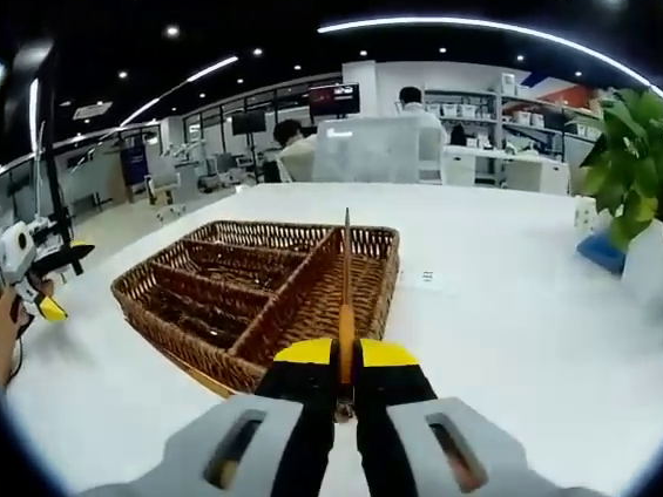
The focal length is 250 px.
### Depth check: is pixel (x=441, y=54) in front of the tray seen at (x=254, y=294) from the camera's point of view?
no

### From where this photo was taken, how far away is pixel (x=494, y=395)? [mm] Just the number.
150

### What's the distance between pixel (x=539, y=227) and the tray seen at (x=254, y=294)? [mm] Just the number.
584

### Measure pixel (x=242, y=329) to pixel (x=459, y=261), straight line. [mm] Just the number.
310

